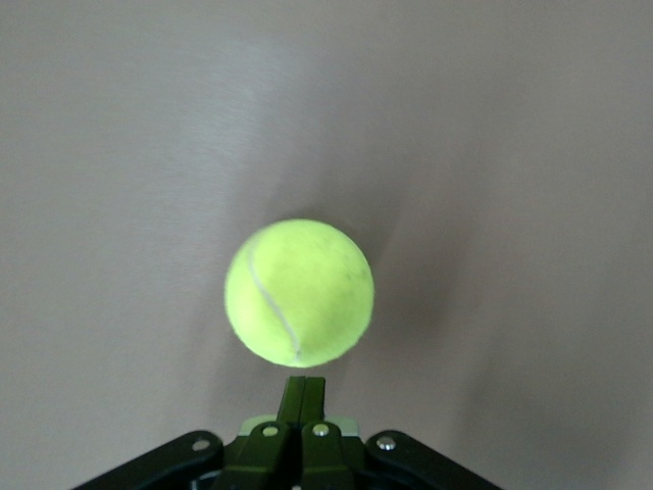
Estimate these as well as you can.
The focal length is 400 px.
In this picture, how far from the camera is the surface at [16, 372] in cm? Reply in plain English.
The distance from the camera to the surface at [16, 372] is 20.3 cm.
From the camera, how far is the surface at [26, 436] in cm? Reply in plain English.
Measured from the camera, the surface at [26, 436] is 20.8 cm away.
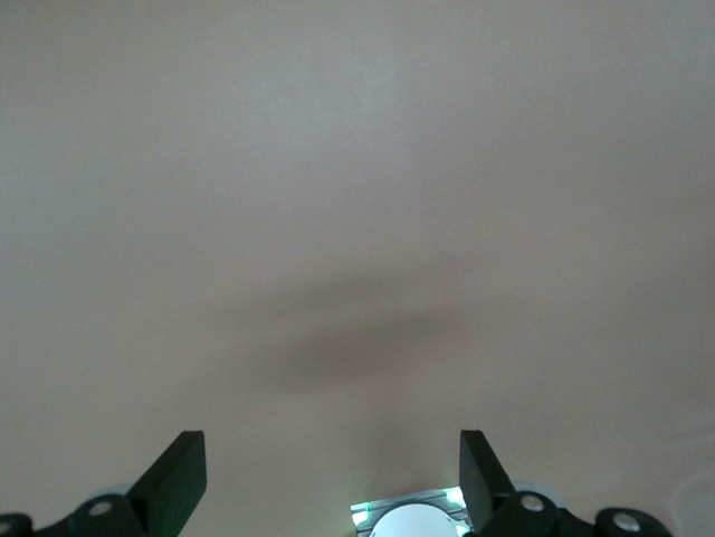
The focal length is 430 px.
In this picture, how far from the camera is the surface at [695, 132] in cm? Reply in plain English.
The distance from the camera to the surface at [695, 132] is 58.0 cm.
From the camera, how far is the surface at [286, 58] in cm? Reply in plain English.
Measured from the camera, the surface at [286, 58] is 54.0 cm away.
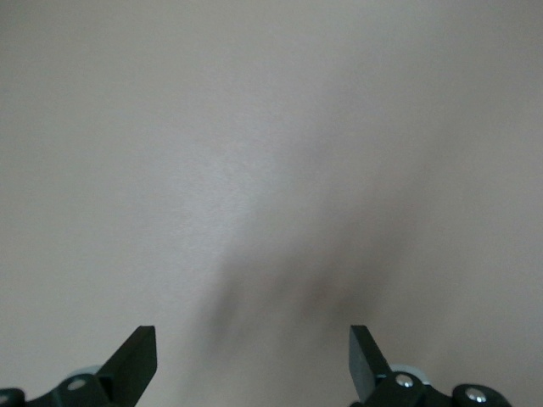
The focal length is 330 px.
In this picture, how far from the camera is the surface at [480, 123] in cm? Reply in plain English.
The distance from the camera to the surface at [480, 123] is 25.7 cm.
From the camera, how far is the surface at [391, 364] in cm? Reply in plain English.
Measured from the camera, the surface at [391, 364] is 25.0 cm away.
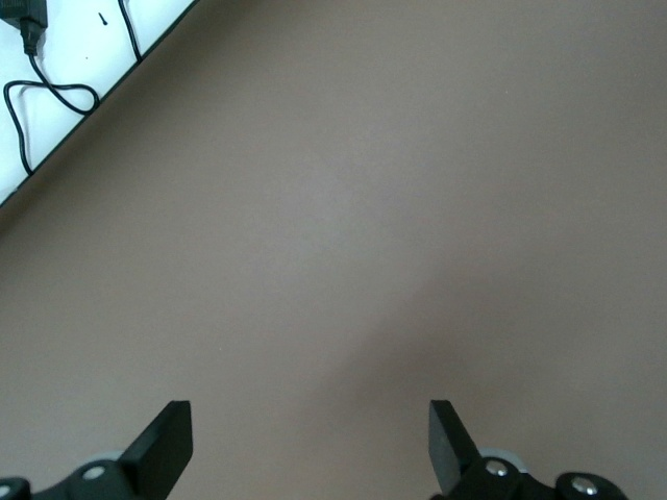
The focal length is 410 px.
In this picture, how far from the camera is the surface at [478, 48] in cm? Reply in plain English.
The distance from the camera to the surface at [478, 48] is 48.8 cm.
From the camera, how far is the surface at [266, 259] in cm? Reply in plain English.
Measured from the camera, the surface at [266, 259] is 51.8 cm away.
